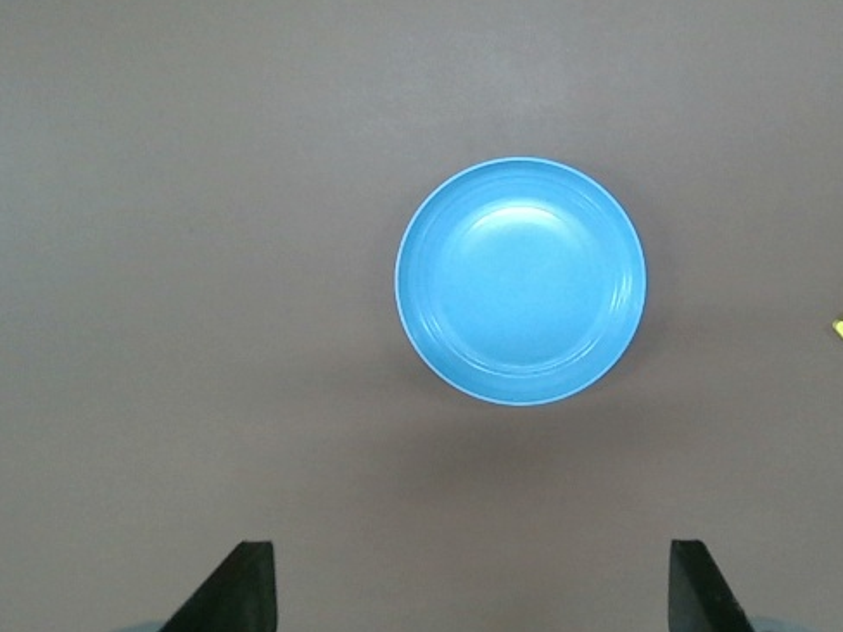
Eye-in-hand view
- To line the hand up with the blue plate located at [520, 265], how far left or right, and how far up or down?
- 13 mm right and 59 mm up to line up with the blue plate.
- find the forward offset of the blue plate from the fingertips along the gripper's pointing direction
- That'd be 386 mm.
